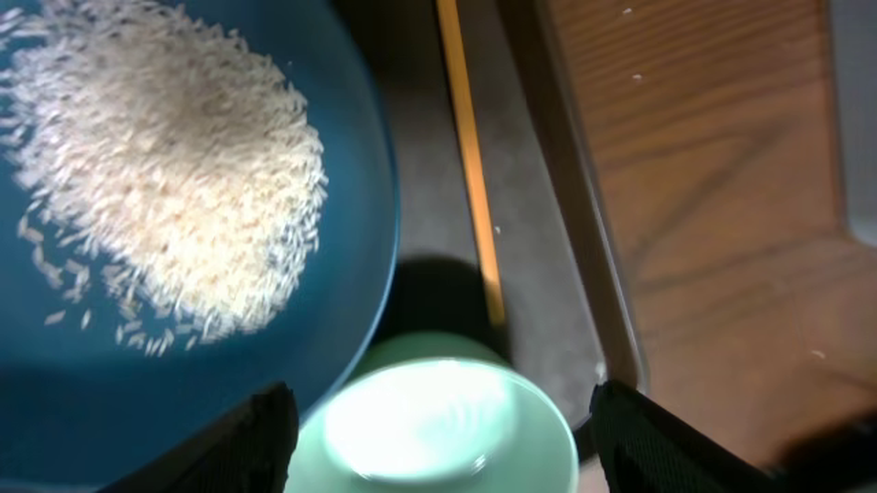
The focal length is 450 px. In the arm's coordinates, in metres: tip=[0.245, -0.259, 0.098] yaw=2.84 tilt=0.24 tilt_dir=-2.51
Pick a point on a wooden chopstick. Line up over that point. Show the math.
Wooden chopstick: pixel (488, 273)
Where the gripper would land: (404, 262)
Gap right in the image ≈ 0.038 m
Gap up in the image ≈ -0.006 m
Image right, in the arm's axes = (cos(yaw), sin(yaw)) = (cos(2.84), sin(2.84)) = (-0.955, 0.297)
Image up, in the arm's axes = (-sin(yaw), cos(yaw)) = (-0.297, -0.955)
Move = gap right × image right + gap up × image up = 0.038 × (-0.955, 0.297) + (-0.006) × (-0.297, -0.955) = (-0.035, 0.017) m
Goal = tip + move = (0.245, -0.259) + (-0.035, 0.017) = (0.210, -0.242) m
Distance to move = √((-0.035)² + 0.017²) = 0.039 m
Lined up before the move (within 0.02 m)? 0.039 ≥ 0.02, so no
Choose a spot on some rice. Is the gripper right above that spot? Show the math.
Rice: pixel (169, 162)
Where the gripper would land: (404, 262)
Gap right in the image ≈ -0.089 m
Gap up in the image ≈ 0.044 m
Image right, in the arm's axes = (cos(yaw), sin(yaw)) = (cos(2.84), sin(2.84)) = (-0.955, 0.297)
Image up, in the arm's axes = (-sin(yaw), cos(yaw)) = (-0.297, -0.955)
Move = gap right × image right + gap up × image up = -0.089 × (-0.955, 0.297) + 0.044 × (-0.297, -0.955) = (0.072, -0.068) m
Goal = tip + move = (0.245, -0.259) + (0.072, -0.068) = (0.317, -0.327) m
Distance to move = √(0.072² + (-0.068)²) = 0.099 m
Lined up (within 0.02 m)? 0.099 ≥ 0.02, so no
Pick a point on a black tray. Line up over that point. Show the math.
Black tray: pixel (567, 337)
Where the gripper would land: (404, 262)
Gap right in the image ≈ 0.080 m
Gap up in the image ≈ -0.041 m
Image right, in the arm's axes = (cos(yaw), sin(yaw)) = (cos(2.84), sin(2.84)) = (-0.955, 0.297)
Image up, in the arm's axes = (-sin(yaw), cos(yaw)) = (-0.297, -0.955)
Move = gap right × image right + gap up × image up = 0.080 × (-0.955, 0.297) + (-0.041) × (-0.297, -0.955) = (-0.064, 0.063) m
Goal = tip + move = (0.245, -0.259) + (-0.064, 0.063) = (0.181, -0.196) m
Distance to move = √((-0.064)² + 0.063²) = 0.090 m
Lined up before the move (within 0.02 m)? 0.090 ≥ 0.02, so no
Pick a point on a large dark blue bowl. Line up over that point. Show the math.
Large dark blue bowl: pixel (102, 404)
Where the gripper would land: (404, 262)
Gap right in the image ≈ -0.125 m
Gap up in the image ≈ -0.053 m
Image right, in the arm's axes = (cos(yaw), sin(yaw)) = (cos(2.84), sin(2.84)) = (-0.955, 0.297)
Image up, in the arm's axes = (-sin(yaw), cos(yaw)) = (-0.297, -0.955)
Move = gap right × image right + gap up × image up = -0.125 × (-0.955, 0.297) + (-0.053) × (-0.297, -0.955) = (0.135, 0.013) m
Goal = tip + move = (0.245, -0.259) + (0.135, 0.013) = (0.380, -0.246) m
Distance to move = √(0.135² + 0.013²) = 0.136 m
Lined up before the move (within 0.02 m)? 0.136 ≥ 0.02, so no
